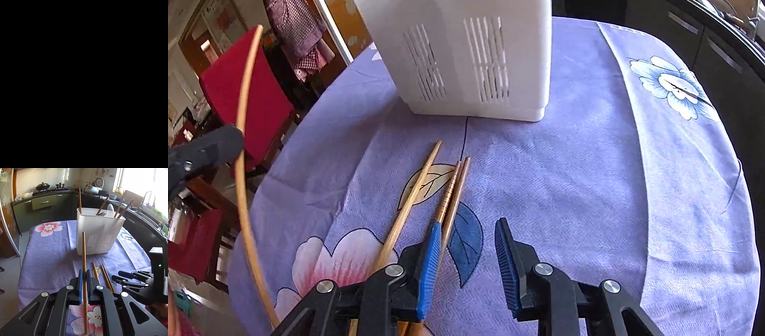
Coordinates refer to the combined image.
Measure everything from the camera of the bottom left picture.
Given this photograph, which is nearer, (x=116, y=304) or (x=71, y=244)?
(x=116, y=304)

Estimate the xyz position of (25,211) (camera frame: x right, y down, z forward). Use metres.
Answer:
(-1.113, -0.768, 1.059)

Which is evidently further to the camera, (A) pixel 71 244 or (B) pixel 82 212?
(A) pixel 71 244

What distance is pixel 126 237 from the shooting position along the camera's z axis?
427 millimetres

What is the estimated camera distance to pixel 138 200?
0.837 meters

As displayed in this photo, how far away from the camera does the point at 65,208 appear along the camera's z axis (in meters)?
1.533

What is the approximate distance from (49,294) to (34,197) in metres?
1.623

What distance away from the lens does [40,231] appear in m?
0.370

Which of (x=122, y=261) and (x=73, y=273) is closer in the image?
(x=73, y=273)

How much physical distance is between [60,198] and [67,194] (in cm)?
15.9

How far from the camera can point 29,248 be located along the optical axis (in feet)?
0.928

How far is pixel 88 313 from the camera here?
0.162 metres

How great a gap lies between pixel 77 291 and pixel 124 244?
14.99 inches

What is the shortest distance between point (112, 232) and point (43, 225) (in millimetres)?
389

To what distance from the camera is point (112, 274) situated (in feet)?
0.836

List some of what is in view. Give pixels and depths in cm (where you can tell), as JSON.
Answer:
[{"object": "white slotted holder", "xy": [97, 232], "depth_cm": 22.2}, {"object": "bright window", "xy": [166, 191]}]

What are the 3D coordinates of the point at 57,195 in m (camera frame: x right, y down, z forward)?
(-0.526, -1.108, 1.213)

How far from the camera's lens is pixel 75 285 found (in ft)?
0.284
